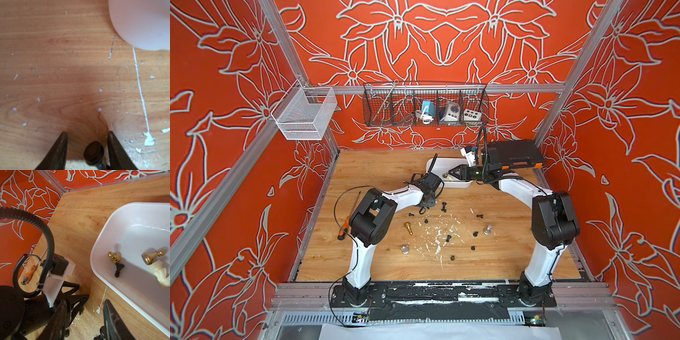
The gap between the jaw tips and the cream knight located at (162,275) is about 16 centimeters.
